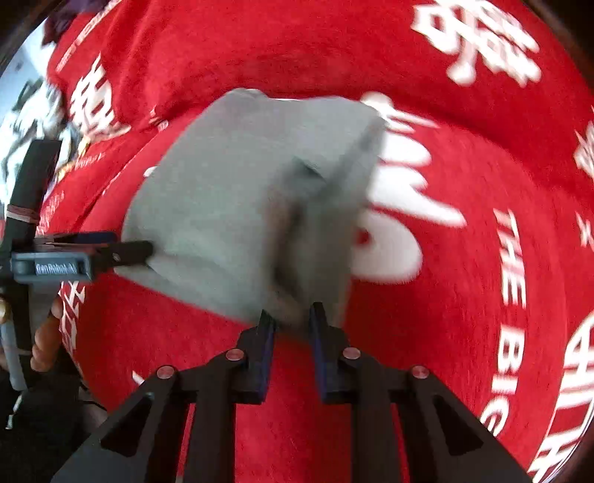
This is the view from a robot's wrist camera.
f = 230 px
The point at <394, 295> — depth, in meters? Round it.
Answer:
around 0.14 m
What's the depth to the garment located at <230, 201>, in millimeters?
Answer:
around 159 mm
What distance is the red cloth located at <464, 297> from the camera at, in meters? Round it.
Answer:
around 0.13 m
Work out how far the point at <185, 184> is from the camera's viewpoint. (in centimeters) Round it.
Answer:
around 18 cm
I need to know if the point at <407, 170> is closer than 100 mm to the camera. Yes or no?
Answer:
no
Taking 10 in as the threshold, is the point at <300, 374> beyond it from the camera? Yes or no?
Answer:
no
